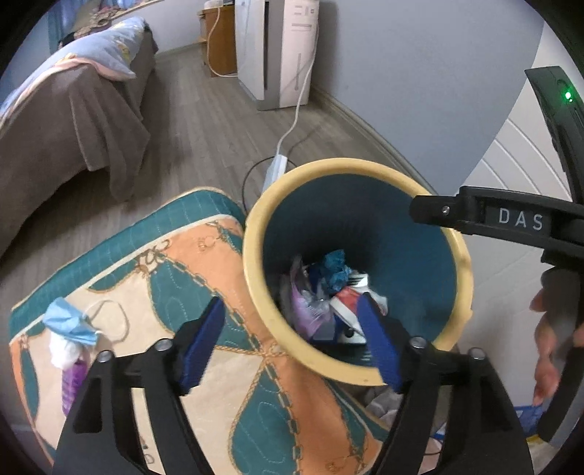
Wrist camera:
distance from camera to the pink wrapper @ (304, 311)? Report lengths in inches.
12.9
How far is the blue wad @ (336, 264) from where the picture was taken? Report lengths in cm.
36.3
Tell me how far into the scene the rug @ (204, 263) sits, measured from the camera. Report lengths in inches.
8.7
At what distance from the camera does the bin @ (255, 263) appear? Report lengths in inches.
7.5
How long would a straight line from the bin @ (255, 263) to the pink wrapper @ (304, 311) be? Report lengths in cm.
17.0
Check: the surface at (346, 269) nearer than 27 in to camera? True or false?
True
